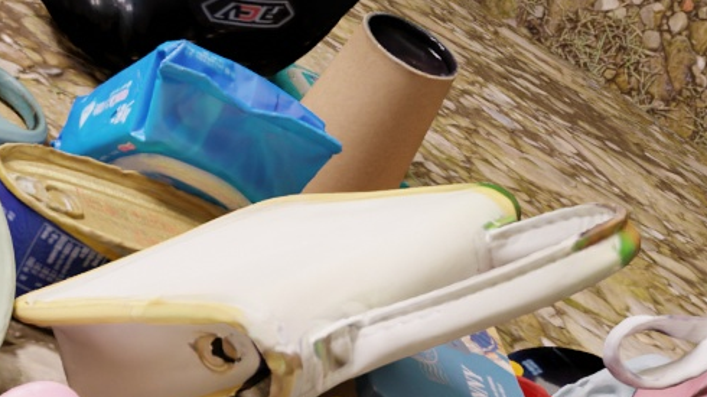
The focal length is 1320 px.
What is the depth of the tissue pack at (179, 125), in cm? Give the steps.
Opposite edges: (81, 96), (314, 177)
Actual size ≈ 11.7 cm
Apparent size = √((314 − 81)² + (177 − 96)²) = 247 px
Depth = focal length × actual size / apparent size = 1320 × 11.7 / 247 = 62.5 cm
